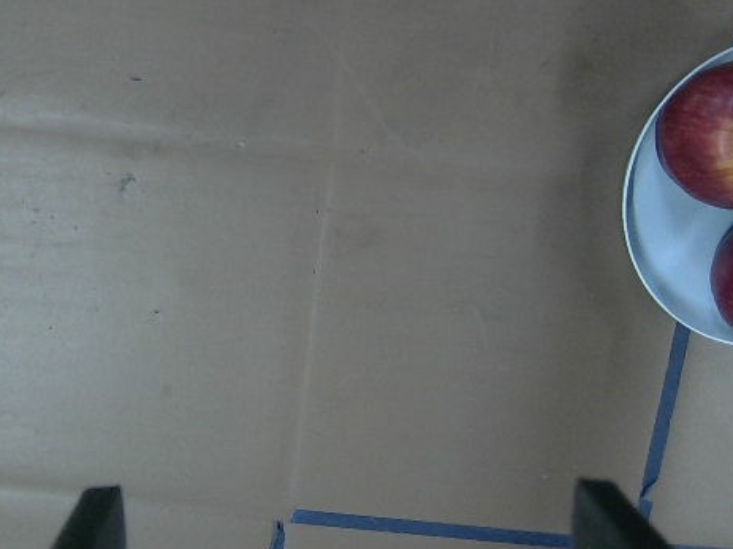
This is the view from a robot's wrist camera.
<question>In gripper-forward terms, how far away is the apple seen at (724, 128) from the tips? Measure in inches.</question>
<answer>8.9 inches</answer>
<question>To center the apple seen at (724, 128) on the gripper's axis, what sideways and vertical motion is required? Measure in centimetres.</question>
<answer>20.8 centimetres right, 8.8 centimetres up</answer>
